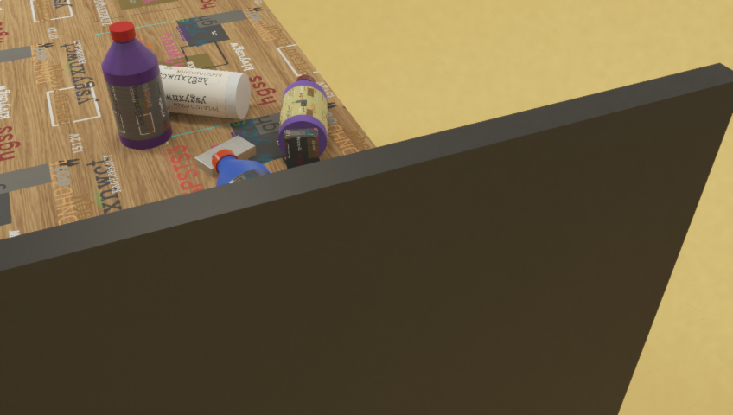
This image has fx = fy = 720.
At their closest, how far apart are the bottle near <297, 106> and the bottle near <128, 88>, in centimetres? 15.1
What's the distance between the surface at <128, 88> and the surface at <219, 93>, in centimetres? 12.5
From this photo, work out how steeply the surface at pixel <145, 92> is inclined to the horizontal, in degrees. 90
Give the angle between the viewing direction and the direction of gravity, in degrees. 51
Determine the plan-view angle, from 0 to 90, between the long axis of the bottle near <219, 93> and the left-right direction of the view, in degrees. 10
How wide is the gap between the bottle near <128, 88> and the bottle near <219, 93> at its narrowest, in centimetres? 0.5
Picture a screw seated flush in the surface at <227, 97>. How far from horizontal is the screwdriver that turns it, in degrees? 26
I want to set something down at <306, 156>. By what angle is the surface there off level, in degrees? 90
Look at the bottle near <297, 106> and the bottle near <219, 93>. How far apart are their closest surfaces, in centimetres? 5.6
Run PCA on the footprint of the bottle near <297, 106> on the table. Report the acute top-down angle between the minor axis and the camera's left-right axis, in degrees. 2
